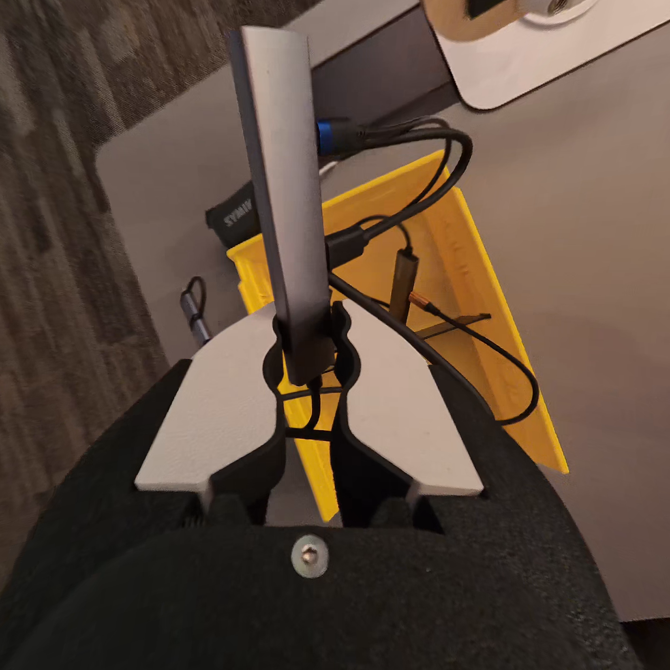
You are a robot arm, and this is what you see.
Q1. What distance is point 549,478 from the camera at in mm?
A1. 374 mm

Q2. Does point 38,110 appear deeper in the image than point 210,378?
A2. Yes

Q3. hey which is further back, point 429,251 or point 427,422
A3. Point 429,251

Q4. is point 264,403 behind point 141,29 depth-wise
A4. No

